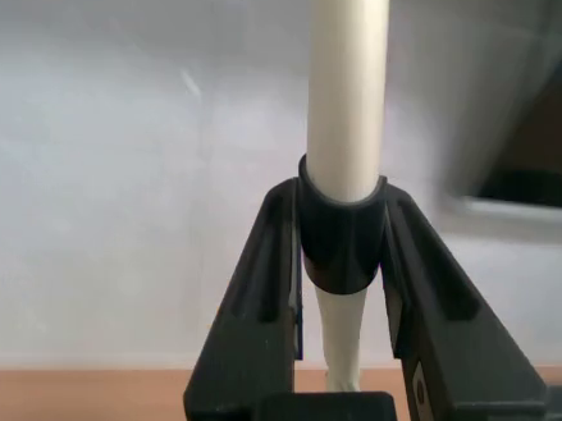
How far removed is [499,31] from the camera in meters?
0.68

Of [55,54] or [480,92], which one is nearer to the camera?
[55,54]

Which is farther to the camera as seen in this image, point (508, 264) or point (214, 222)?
point (508, 264)

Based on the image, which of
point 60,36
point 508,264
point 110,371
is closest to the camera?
point 60,36

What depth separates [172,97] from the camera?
0.63 meters

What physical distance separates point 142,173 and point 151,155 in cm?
3.2

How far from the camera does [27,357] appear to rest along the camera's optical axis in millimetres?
710

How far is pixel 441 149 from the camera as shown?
730mm

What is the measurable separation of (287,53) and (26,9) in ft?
1.16

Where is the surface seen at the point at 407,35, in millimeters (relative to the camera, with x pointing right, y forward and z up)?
(203, 657, 282)

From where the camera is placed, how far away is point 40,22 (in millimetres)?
569

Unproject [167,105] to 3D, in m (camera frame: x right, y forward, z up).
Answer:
(-0.170, 0.628, 0.156)

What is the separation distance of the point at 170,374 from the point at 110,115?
0.43m

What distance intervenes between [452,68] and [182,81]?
44.4cm

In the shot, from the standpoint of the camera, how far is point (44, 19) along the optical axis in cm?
56.8

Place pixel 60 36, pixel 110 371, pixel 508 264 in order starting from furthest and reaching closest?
1. pixel 508 264
2. pixel 110 371
3. pixel 60 36

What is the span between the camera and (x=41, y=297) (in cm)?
68.7

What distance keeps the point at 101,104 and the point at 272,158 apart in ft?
0.86

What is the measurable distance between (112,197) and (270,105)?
0.935 feet

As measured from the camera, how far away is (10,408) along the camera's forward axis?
596 millimetres

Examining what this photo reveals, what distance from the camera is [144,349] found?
29.50 inches

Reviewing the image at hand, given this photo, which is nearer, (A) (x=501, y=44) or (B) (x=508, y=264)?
(A) (x=501, y=44)

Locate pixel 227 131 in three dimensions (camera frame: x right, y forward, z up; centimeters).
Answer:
(-8.4, 65.6, 12.3)
